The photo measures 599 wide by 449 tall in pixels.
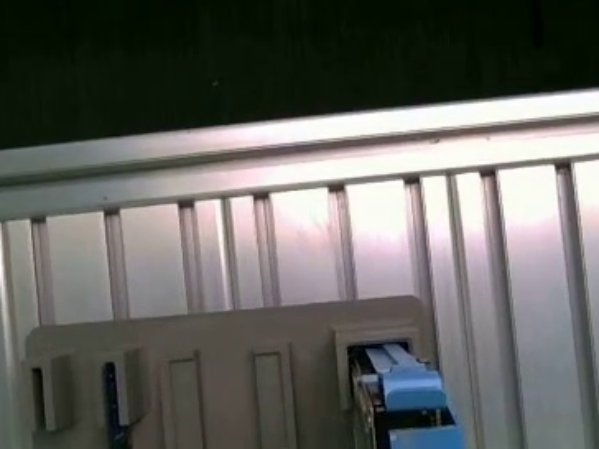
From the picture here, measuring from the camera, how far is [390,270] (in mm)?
336

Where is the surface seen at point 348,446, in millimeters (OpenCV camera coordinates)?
(24, 111, 319)

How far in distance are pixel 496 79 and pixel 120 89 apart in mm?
669

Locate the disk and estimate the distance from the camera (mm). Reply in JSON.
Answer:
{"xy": [412, 438], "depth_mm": 176}

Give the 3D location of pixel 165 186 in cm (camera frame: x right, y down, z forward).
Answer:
(-7.0, -1.9, 34.6)

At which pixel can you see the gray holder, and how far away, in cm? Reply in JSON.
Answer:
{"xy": [222, 357], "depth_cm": 32.8}

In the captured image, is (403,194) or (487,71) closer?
(403,194)

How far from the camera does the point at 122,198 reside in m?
0.347

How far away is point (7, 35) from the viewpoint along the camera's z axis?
4.027 ft

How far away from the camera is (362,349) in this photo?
0.976 ft

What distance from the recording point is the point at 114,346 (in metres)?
0.332

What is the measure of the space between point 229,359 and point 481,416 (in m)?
0.133

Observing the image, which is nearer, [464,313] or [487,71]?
[464,313]

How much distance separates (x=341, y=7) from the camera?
1178 mm

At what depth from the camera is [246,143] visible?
0.344 metres

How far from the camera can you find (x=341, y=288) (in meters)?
0.336

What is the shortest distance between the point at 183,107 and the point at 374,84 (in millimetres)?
342

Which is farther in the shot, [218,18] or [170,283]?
[218,18]

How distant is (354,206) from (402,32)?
904mm
